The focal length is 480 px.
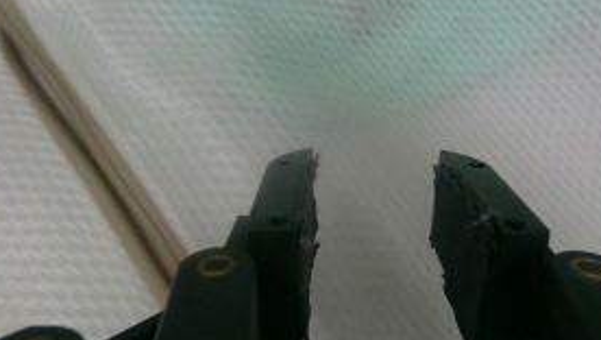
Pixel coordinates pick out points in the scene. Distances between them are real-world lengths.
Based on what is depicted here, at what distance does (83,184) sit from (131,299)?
40 mm

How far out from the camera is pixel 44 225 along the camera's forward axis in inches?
5.74

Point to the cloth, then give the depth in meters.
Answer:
(545, 51), 0.164 meters

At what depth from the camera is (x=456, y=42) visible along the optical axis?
0.166 metres

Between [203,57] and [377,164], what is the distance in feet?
0.227

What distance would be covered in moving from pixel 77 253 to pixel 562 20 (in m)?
0.179

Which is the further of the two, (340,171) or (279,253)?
(340,171)

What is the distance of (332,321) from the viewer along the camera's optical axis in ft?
0.436

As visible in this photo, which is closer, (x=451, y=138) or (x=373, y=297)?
(x=373, y=297)

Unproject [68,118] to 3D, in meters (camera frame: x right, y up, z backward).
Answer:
(-0.076, 0.017, -0.159)

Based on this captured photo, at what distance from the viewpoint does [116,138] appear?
0.156 m

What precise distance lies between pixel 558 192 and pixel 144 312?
13.2 cm

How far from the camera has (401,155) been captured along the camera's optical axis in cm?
15.4

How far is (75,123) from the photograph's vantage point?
159 millimetres

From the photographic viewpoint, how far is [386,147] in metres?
0.155

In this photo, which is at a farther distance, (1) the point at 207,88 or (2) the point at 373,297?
(1) the point at 207,88

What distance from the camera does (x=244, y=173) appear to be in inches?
5.91

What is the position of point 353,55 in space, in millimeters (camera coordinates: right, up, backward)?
(19, 40, -165)
